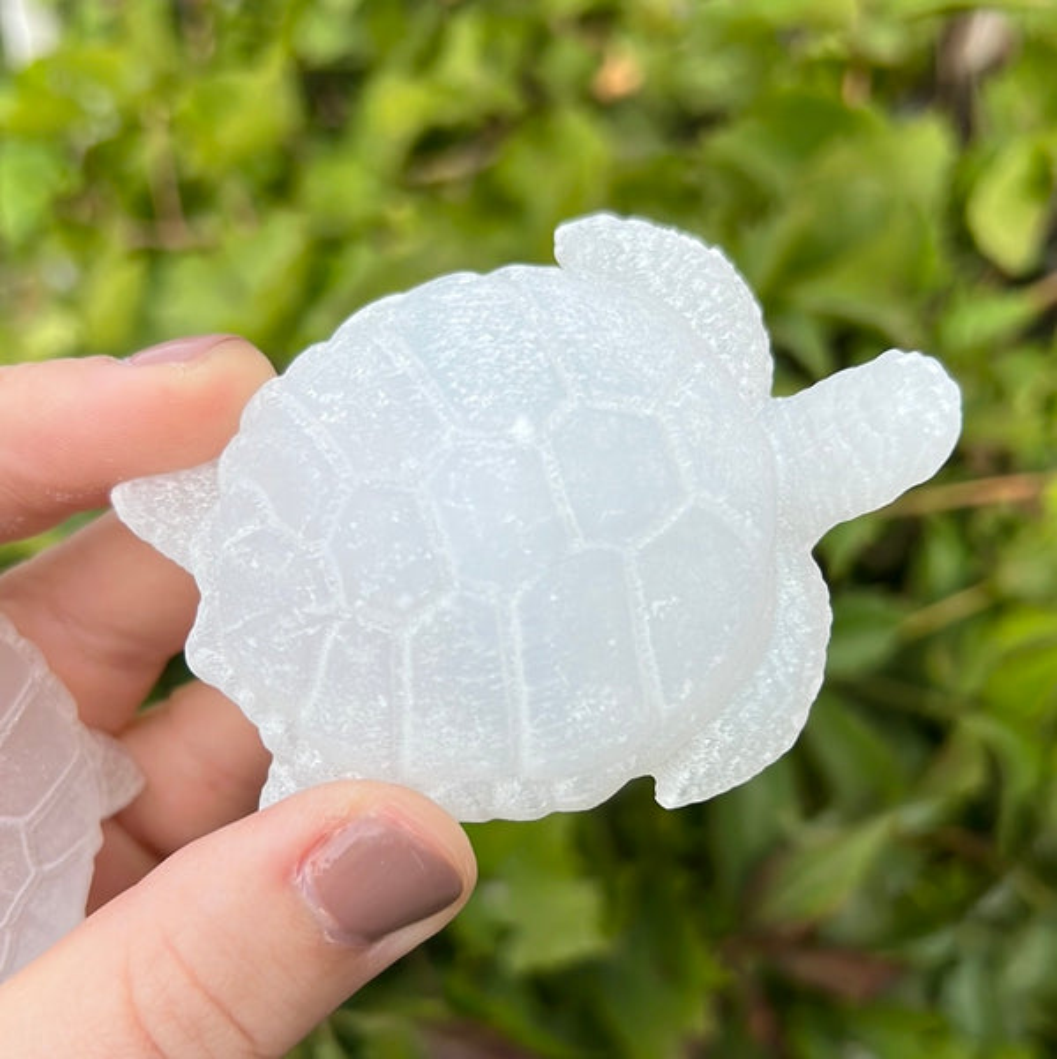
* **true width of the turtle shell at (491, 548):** 4 cm
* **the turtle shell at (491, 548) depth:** 14 cm
